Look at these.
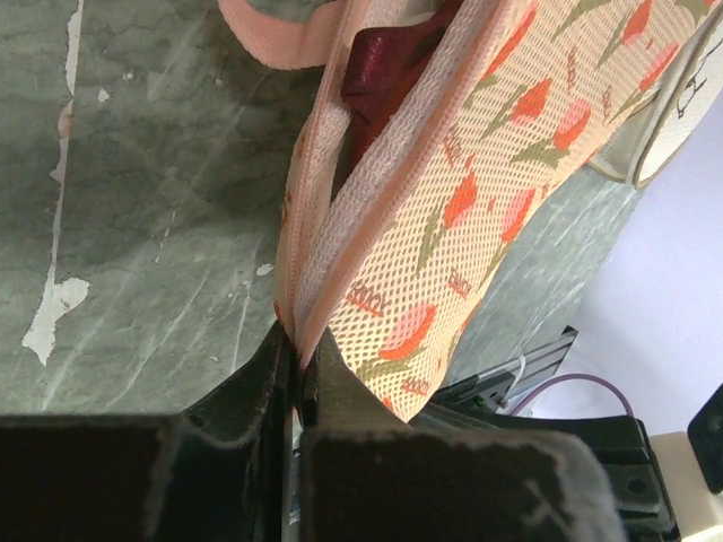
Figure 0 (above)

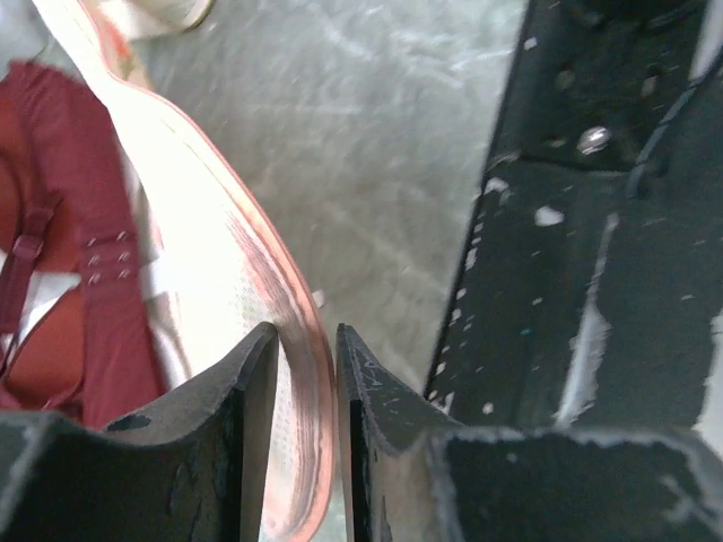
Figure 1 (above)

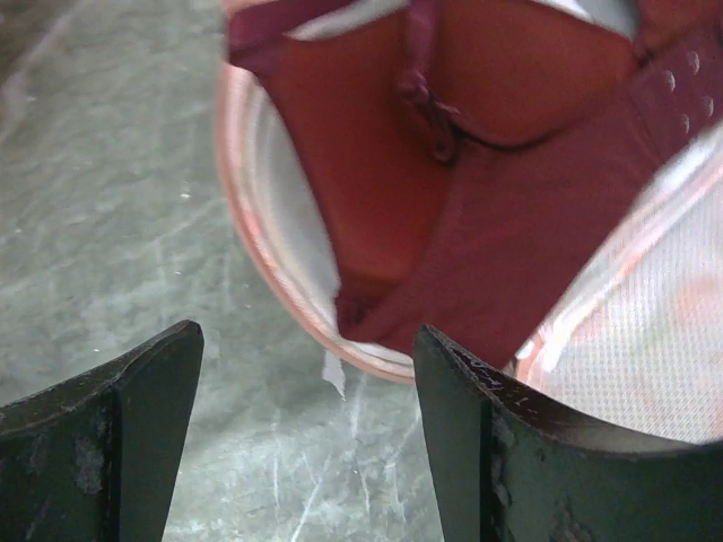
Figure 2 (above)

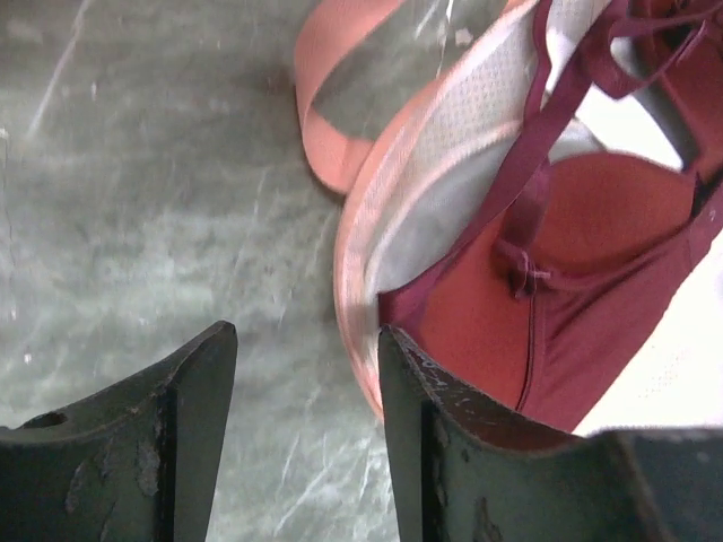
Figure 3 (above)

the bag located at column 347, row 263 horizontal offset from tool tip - Right 1.3 cm.
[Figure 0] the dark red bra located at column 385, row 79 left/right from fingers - Right 2.0 cm.
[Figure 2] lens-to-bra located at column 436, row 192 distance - 18.4 cm.
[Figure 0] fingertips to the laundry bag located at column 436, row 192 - 6.1 cm.
